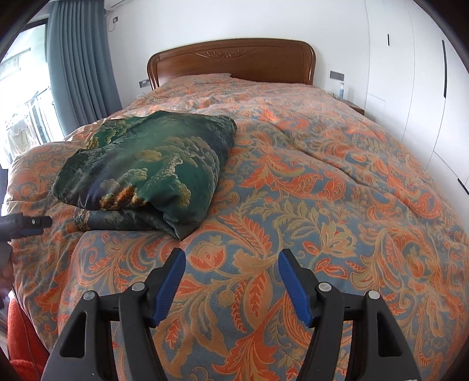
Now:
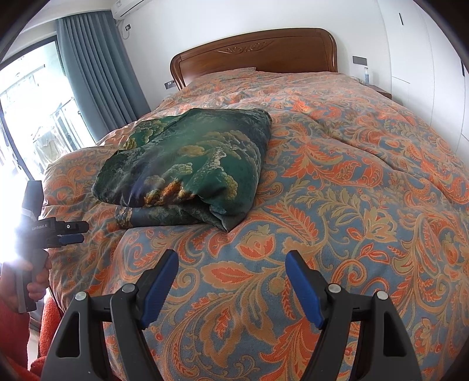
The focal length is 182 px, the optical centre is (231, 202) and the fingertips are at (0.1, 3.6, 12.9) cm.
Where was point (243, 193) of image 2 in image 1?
[197, 202]
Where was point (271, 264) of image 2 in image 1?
[220, 276]
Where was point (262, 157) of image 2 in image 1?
[221, 166]
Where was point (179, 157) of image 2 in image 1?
[136, 161]
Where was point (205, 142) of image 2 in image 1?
[163, 147]
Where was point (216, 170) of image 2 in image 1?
[170, 177]
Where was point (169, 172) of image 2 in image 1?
[124, 176]
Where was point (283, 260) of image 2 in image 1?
[233, 273]
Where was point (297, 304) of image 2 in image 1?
[248, 317]
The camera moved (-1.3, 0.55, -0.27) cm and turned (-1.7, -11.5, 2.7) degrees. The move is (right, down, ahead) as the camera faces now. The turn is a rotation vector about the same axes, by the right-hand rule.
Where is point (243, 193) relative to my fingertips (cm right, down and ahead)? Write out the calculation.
Match in image 1: (197, 202)
Lens distortion: small
With the camera's turn undone = (197, 202) rotated by (1.7, 11.5, -2.7) degrees = (234, 197)
Disparity in x = 234 - 243 = -9 px, too small to triangulate
Depth by eye ≈ 22.9 cm
Right of the camera = (x - centre x) · depth / focal length = (243 - 231) · 22.9 / 182 = 1.5 cm
Down from the camera = (y - centre y) · depth / focal length = (193 - 202) · 22.9 / 182 = -1.1 cm
Offset = (right, down, depth) - fingertips = (1.5, -1.1, 22.9) - (0.1, 3.6, 12.9) = (1.4, -4.7, 10.0) cm
Would the fingertips close on that exact spot? no
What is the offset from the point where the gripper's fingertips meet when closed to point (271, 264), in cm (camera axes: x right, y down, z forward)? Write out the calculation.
Match in image 1: (220, 276)
Lens distortion: too large to triangulate
Depth by eye ≈ 17.4 cm
Right of the camera ≈ 4.1 cm
Down from the camera ≈ 6.3 cm
Offset = (right, down, depth) - fingertips = (4.1, 6.3, 17.4) - (0.1, 3.6, 12.9) = (4.0, 2.7, 4.5) cm
Would the fingertips close on that exact spot? no
